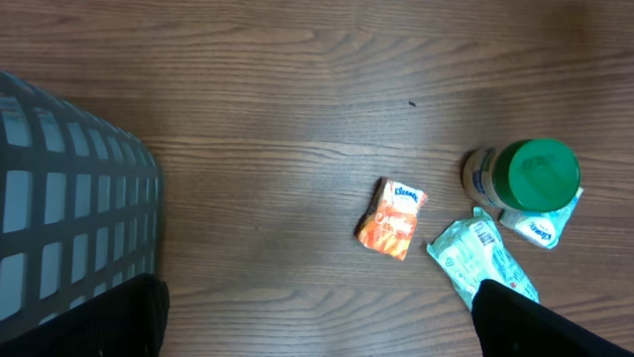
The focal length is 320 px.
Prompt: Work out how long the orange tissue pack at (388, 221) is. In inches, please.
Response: About 2.8 in.

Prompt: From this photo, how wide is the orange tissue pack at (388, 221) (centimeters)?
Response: About 5.1 cm.

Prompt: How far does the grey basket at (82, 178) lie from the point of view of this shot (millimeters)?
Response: About 193 mm.

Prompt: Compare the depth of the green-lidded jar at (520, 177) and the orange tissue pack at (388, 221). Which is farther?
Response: The orange tissue pack.

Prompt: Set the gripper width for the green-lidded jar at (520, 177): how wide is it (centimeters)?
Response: About 6.1 cm.

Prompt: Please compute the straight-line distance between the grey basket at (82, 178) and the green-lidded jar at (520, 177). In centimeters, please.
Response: About 32.9 cm.

